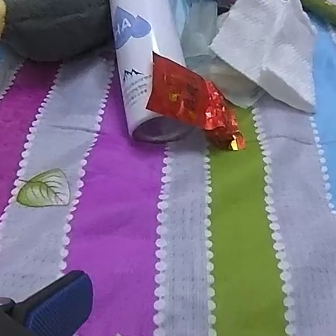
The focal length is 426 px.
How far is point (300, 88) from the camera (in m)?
0.416
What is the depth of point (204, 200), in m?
0.325
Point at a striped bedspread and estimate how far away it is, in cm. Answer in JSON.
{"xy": [232, 218], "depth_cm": 31.8}
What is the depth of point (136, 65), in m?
0.351
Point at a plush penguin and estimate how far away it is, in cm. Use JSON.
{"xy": [45, 9], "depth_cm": 35.7}
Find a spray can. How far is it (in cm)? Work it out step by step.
Position in the image: (141, 43)
Edge pixels: (115, 47), (178, 37)
Apparent size = sqrt((178 - 115)^2 + (47 - 37)^2) = 64 px
True size: about 5.8 cm
Distance = focal length * true size / apparent size = 426 * 5.8 / 64 = 38.6 cm
